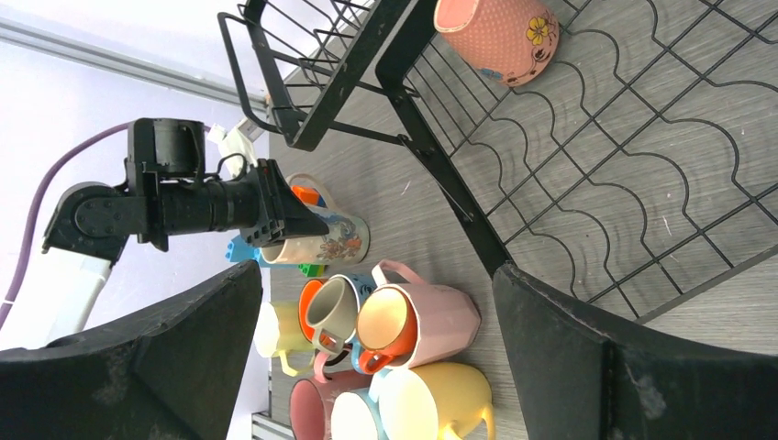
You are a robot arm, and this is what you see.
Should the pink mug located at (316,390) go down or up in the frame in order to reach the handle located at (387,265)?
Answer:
up
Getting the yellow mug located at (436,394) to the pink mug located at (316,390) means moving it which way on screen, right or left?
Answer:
left
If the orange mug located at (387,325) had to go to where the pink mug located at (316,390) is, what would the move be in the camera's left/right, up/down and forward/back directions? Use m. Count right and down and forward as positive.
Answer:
[-0.084, 0.102, 0.097]
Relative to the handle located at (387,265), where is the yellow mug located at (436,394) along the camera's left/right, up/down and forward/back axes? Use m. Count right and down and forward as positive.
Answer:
[0.044, 0.110, -0.085]
